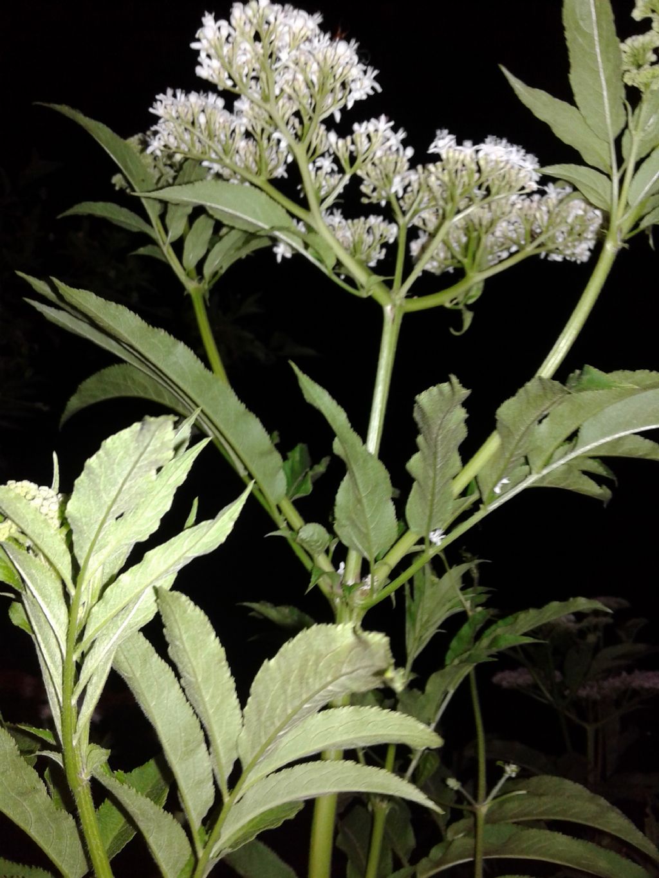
Question: I'm about to grab the green stem at (74, 752). How wide is it? Report lengths in m. Answer in JSON.
Answer: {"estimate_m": 0.006}

Question: real length of the green leaflet at (171, 377)? Report lengths in m. Answer in JSON.
Answer: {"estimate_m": 0.124}

Question: Give the depth of the green leaflet at (171, 377) relative to the camera. Report lengths in m. Answer in JSON.
Answer: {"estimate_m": 0.429}

Question: Estimate the true distance between the green leaflet at (171, 377) and the green stem at (74, 752). Report lengths in m. Answer in JSON.
Answer: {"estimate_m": 0.148}

